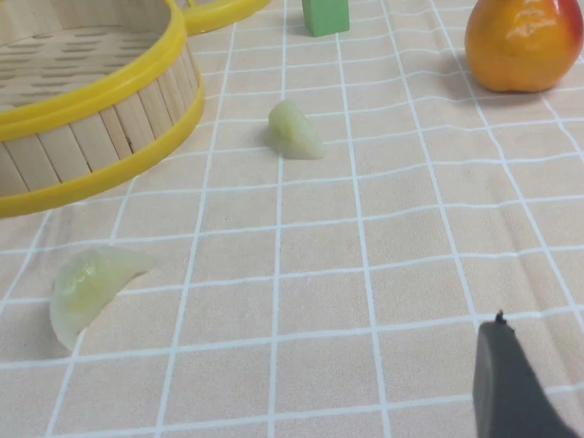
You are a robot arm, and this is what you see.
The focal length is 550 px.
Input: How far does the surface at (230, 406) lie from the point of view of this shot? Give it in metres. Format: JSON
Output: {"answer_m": 0.25}
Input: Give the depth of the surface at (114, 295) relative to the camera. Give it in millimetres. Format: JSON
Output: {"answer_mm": 303}
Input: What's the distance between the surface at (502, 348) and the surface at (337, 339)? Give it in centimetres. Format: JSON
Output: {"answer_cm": 17}
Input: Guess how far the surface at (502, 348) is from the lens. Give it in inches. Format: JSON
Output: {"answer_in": 4}
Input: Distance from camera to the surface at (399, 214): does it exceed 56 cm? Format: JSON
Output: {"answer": false}
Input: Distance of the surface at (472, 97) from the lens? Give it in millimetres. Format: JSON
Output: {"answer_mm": 404}
